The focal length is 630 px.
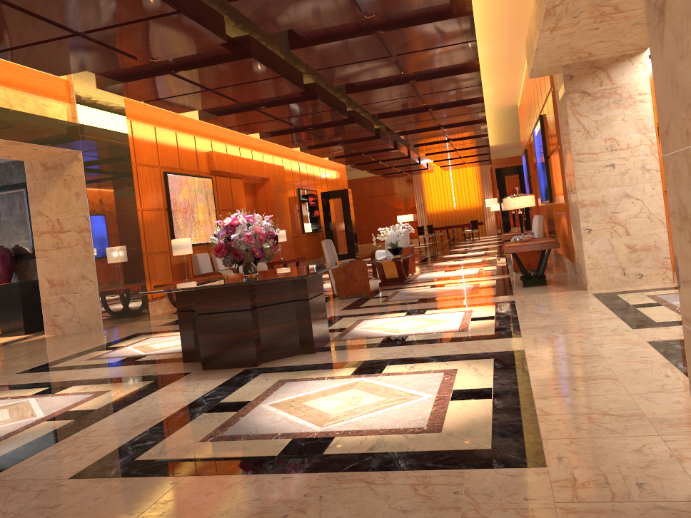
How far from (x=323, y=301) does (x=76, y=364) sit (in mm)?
2774

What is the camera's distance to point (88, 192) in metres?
9.54

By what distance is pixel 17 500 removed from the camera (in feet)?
9.79

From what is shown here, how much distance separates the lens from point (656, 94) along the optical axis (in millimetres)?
2200

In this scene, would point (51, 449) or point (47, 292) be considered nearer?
point (51, 449)

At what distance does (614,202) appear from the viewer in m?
7.51

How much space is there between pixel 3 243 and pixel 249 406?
8.90 metres

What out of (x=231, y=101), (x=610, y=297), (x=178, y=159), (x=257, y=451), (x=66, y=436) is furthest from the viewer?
(x=178, y=159)

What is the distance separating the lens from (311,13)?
20.6 feet

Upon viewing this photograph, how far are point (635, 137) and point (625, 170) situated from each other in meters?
0.40

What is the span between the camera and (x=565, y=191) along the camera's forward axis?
863 cm

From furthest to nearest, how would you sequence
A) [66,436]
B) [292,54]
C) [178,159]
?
[178,159] → [292,54] → [66,436]

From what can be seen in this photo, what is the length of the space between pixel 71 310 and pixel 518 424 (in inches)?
325

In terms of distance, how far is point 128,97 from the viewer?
28.7ft

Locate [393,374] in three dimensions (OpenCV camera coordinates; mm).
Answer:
(346, 828, 4589)

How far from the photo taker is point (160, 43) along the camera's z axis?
6.62 meters

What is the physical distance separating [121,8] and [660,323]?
538 centimetres

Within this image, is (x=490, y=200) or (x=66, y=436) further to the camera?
(x=490, y=200)

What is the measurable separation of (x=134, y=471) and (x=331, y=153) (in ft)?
49.7

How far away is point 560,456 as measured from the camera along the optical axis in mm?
2743

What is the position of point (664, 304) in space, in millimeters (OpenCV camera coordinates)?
(3064, 434, 6121)

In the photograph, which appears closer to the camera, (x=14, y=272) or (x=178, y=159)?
(x=14, y=272)

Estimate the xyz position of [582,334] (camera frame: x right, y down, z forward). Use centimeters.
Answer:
(193, 61, 519)
